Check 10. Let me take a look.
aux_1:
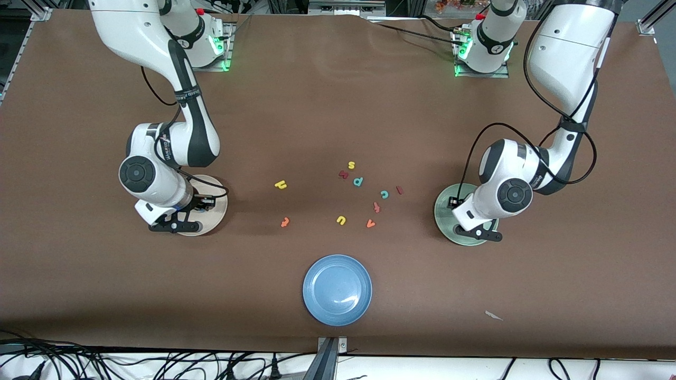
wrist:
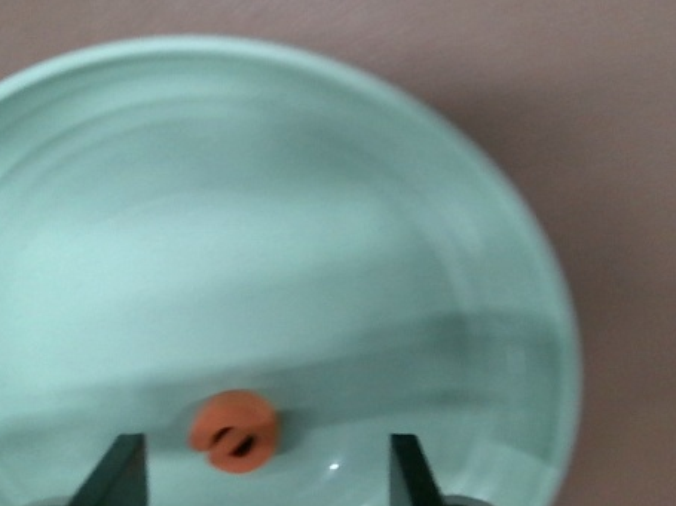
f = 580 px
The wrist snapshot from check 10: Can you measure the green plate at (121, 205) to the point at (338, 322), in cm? 7.0
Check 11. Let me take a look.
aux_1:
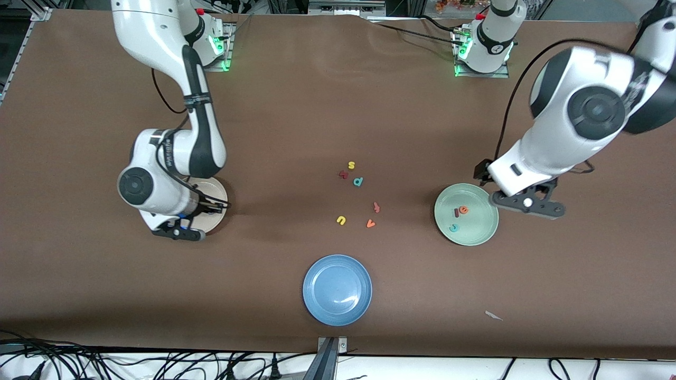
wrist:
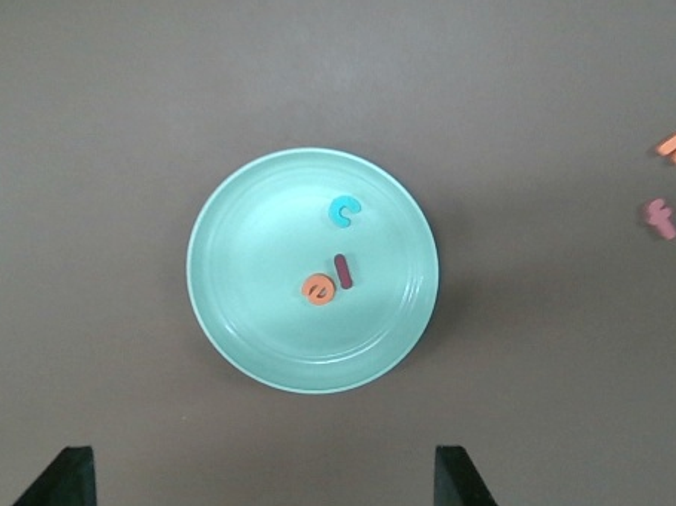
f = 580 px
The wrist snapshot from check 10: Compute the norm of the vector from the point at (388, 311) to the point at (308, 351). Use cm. 2.7
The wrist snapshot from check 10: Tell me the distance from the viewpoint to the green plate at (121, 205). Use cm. 15.4
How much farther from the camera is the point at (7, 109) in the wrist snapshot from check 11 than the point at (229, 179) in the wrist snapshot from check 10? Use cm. 30.2
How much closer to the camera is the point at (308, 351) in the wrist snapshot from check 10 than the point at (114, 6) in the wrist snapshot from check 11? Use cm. 26.7
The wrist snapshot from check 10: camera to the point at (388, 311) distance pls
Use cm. 16.8
